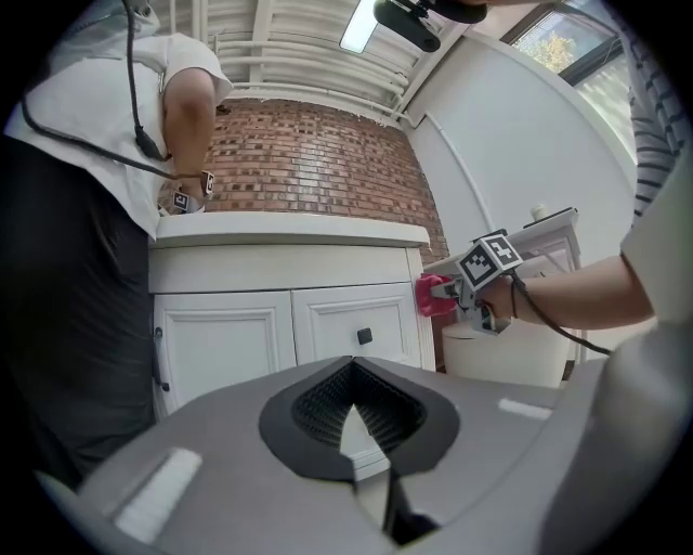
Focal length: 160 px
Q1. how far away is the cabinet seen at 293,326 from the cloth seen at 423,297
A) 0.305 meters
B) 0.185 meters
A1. A

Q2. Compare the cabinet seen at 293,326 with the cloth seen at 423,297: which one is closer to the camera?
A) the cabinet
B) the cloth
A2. A

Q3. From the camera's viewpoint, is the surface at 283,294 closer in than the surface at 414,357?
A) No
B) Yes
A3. B

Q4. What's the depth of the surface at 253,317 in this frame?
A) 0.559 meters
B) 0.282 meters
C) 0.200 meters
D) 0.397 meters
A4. B

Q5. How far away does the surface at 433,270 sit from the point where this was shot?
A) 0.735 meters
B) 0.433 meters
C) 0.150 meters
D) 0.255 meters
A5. A

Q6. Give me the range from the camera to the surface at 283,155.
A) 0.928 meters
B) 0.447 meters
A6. A

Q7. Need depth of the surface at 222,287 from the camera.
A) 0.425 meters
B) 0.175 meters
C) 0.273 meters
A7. C

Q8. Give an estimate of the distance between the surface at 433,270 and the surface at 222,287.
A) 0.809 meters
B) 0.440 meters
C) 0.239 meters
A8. A

